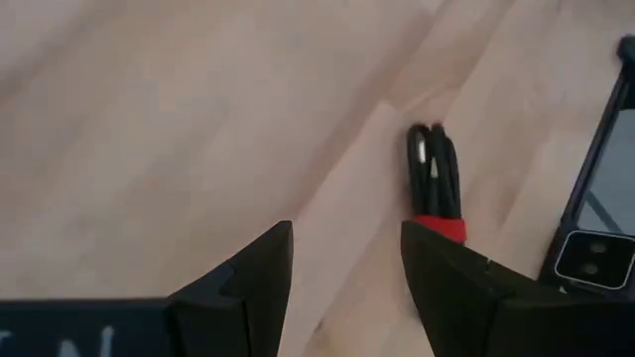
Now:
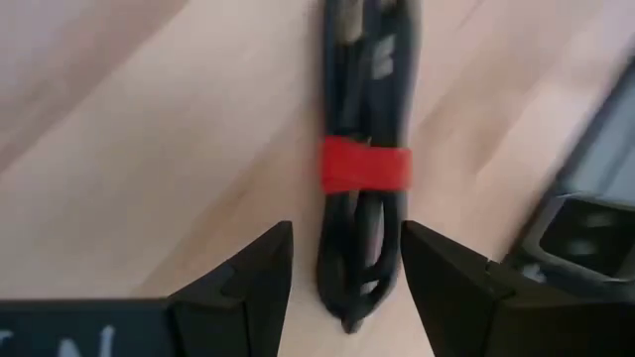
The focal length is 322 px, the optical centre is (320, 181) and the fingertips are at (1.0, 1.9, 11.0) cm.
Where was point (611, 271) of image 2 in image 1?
[615, 284]
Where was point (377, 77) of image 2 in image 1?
[434, 177]
